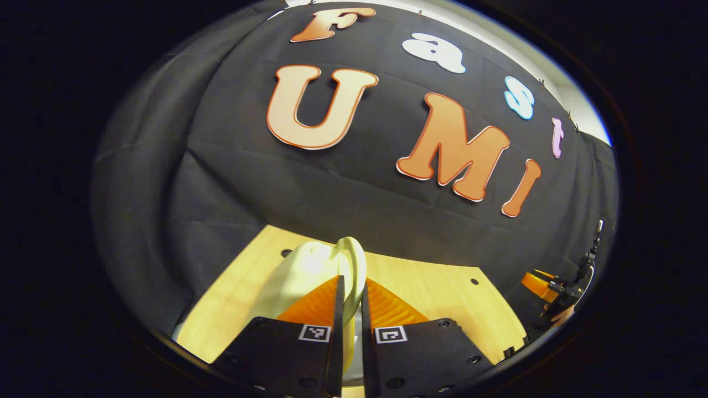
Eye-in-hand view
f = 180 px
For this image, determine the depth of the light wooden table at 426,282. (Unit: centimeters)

60.4

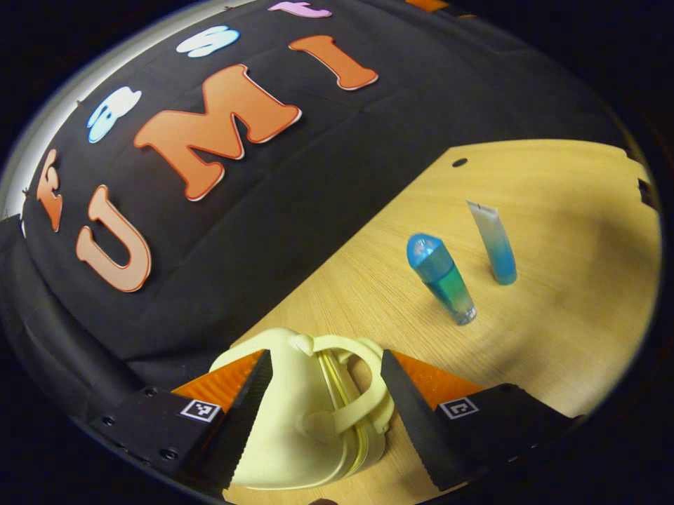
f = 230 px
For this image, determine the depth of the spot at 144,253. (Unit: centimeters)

48.0

